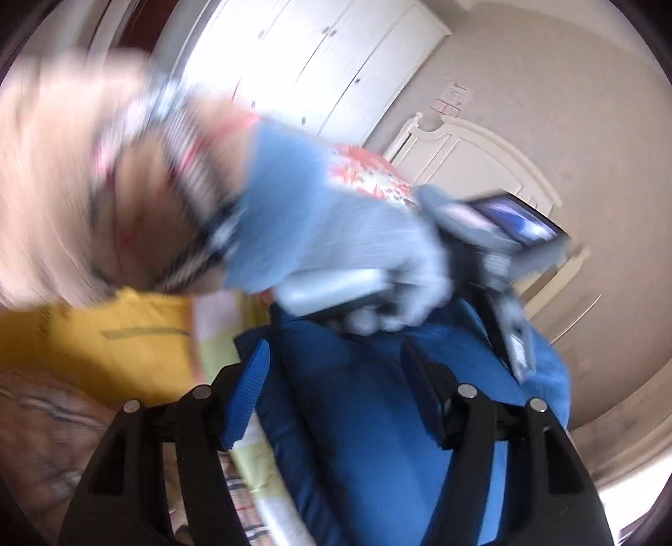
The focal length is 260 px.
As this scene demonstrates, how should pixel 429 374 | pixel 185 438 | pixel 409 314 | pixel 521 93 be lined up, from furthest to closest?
1. pixel 521 93
2. pixel 409 314
3. pixel 429 374
4. pixel 185 438

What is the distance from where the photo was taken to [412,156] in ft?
5.295

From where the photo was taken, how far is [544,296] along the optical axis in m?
0.918

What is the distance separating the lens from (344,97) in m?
1.663

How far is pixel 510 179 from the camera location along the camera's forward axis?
1.071 meters

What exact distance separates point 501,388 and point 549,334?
46.45 inches

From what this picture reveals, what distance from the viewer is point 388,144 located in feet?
6.068

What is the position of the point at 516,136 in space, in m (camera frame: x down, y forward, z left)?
(-0.795, 1.044, -1.022)

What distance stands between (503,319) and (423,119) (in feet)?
6.365

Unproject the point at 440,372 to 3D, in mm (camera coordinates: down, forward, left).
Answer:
(37, 90, -40)

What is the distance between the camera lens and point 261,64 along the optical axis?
1.256 meters

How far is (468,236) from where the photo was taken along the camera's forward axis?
5.21 inches

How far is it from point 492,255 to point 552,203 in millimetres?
1282

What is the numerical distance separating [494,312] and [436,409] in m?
0.105

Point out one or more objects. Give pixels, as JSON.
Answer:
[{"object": "jacket", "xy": [366, 441]}, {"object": "sleeve", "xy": [63, 168]}]

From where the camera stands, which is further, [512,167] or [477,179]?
[477,179]

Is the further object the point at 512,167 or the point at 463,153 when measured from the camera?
the point at 463,153

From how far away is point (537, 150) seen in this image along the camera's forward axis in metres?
0.953
